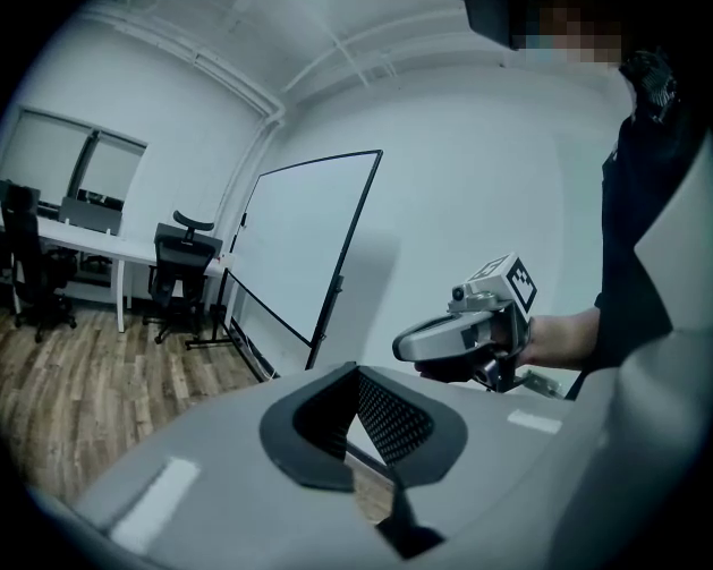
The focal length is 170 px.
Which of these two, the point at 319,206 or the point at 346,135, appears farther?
the point at 346,135

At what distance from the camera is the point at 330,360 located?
3.433 feet

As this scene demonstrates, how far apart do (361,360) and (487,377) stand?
86.3 centimetres

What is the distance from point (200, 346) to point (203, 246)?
3.050ft

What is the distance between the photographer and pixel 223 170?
1.491m

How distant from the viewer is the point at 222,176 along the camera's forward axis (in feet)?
4.943

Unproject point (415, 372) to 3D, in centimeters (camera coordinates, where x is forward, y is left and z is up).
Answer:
(76.8, -29.1, -43.2)

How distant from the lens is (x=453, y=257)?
0.715m

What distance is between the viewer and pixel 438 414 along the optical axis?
0.055 meters

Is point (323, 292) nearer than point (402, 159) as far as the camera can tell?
Yes

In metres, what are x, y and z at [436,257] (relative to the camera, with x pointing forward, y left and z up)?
(0.756, -0.379, 0.128)

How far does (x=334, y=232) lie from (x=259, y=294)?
58.0cm

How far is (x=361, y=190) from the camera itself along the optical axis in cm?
56.8

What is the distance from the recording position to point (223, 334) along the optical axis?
59.50 inches

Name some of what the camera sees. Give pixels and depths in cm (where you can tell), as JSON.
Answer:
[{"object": "white wall", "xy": [482, 198], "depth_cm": 64.4}, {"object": "whiteboard", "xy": [293, 251], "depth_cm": 73.6}, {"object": "wood floor", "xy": [71, 391]}]

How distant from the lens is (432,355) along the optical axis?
0.474 feet

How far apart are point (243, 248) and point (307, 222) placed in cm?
66.0
